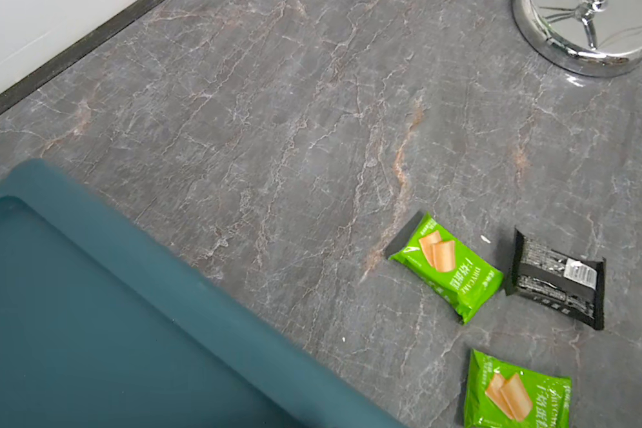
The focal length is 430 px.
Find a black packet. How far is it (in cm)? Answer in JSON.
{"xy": [553, 278], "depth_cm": 33.4}
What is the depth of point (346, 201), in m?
0.37
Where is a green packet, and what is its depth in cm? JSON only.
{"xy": [519, 399], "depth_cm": 30.2}
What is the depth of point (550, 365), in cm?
32.6
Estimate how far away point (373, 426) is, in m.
0.10
